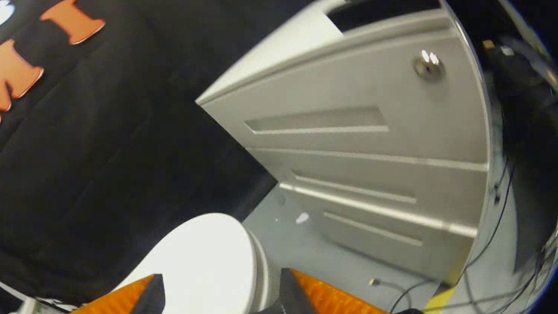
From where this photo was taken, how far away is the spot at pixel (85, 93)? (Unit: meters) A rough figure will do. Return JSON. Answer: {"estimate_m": 0.50}
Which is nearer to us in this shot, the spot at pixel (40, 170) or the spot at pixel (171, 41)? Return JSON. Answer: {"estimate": "spot at pixel (40, 170)"}
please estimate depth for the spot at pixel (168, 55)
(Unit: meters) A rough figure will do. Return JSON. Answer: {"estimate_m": 0.62}
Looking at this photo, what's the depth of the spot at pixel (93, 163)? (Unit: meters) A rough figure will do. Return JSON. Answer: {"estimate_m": 0.54}
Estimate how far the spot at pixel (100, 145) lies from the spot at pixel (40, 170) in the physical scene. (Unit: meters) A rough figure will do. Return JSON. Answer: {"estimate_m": 0.21}
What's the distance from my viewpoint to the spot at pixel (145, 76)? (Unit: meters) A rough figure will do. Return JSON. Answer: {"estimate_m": 0.60}
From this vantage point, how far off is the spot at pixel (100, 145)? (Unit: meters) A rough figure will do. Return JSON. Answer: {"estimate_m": 0.55}
